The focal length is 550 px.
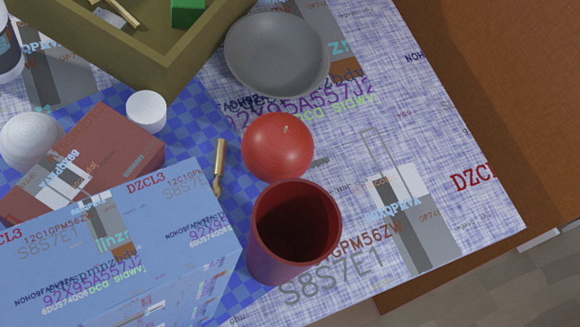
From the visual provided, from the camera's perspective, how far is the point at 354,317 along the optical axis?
4.057 ft

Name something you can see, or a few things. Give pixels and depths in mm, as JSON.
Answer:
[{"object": "bowl", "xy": [277, 54], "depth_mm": 629}, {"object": "plug", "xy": [111, 18], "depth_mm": 592}, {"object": "ball", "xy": [28, 139], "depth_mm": 472}, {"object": "cup", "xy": [291, 230], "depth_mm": 513}]

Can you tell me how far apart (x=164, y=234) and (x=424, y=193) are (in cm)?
37.1

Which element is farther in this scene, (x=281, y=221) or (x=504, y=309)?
(x=504, y=309)

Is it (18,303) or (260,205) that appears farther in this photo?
(260,205)

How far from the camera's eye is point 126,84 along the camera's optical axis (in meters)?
0.57

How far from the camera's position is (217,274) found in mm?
325

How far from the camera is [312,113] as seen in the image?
61.0 cm

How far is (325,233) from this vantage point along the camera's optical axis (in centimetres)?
45.8

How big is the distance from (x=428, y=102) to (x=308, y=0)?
195 mm

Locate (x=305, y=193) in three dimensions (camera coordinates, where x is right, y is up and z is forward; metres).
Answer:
(0.013, -0.025, 0.455)

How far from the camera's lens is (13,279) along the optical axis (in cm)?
26.8

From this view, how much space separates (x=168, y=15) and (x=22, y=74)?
0.17 metres

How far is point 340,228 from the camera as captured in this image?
0.43 meters

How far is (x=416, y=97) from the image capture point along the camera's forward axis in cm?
64.9

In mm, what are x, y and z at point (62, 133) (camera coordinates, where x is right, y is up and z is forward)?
(-206, 27, 496)

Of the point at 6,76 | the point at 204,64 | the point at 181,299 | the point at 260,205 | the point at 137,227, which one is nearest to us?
the point at 137,227

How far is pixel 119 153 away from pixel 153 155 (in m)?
0.03
